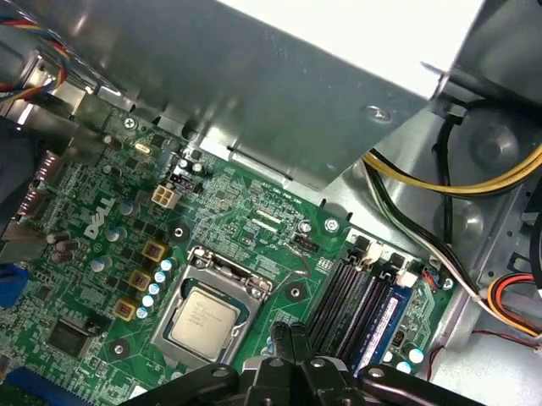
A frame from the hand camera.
Input: Calculate the distance from the spot at pixel x=423, y=186 to the spot at pixel x=463, y=250. [inches]
Output: Approximately 2.9 inches.
Input: Can you measure the spot at pixel x=243, y=143 to the spot at pixel x=59, y=79? [inches]
Output: Approximately 3.5 inches.
Input: How far does the spot at pixel x=35, y=227 sit from the spot at pixel x=171, y=292? [inches]
Output: Approximately 3.6 inches.
Input: What's the distance from my viewpoint to the spot at pixel x=423, y=186? [inches]
Output: Approximately 6.1 inches.
Input: How far into the scene is the spot at pixel x=199, y=233, counting from the camera? [inches]
Output: Approximately 7.7 inches.
Input: the depth at the spot at pixel x=35, y=227? [inches]
Output: Approximately 7.7 inches.
